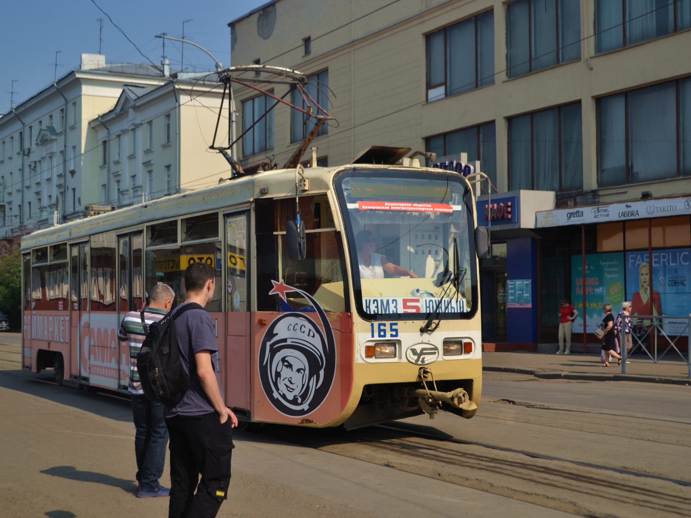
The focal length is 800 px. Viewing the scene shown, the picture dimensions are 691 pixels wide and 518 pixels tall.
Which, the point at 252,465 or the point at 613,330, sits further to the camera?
the point at 613,330

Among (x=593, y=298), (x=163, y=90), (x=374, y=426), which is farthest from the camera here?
(x=163, y=90)

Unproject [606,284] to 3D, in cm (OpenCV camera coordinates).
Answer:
(743, 72, 2258)

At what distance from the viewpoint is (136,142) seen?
4998cm

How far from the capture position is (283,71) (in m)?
14.5

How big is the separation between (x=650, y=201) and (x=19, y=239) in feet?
184

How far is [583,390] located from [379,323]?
7630 mm

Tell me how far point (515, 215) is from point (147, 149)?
31.1 m

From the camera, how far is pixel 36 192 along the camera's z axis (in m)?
63.6

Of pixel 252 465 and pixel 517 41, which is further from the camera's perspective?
pixel 517 41

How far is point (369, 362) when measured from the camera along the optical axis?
7842 mm

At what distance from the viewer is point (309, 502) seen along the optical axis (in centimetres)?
610

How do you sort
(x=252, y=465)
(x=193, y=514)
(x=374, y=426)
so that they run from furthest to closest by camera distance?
(x=374, y=426) → (x=252, y=465) → (x=193, y=514)

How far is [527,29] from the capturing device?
24224 mm

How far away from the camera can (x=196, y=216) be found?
9.76 metres

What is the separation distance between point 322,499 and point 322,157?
1036 inches

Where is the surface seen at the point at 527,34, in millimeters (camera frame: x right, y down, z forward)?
(5561, -6852, 24224)

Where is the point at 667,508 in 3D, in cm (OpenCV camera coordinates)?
(234, 182, 576)

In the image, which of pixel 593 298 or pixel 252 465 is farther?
pixel 593 298

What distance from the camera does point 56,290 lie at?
1424cm

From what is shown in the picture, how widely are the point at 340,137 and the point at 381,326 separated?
23.4 meters

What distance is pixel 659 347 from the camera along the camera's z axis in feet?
55.8

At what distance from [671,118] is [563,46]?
4174 mm
